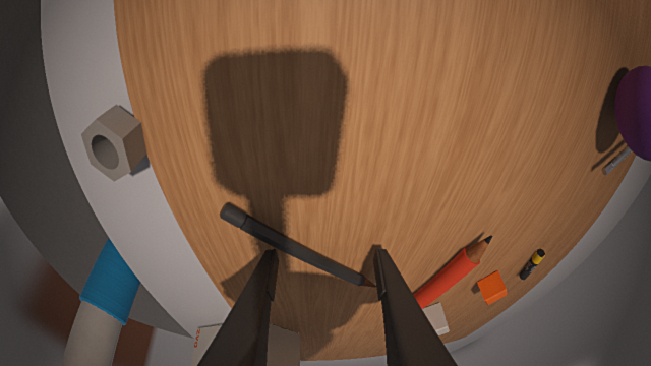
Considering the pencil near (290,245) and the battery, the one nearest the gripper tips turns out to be the pencil.
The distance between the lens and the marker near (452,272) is 13.6 centimeters.
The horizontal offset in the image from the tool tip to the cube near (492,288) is 14.7 centimeters right.
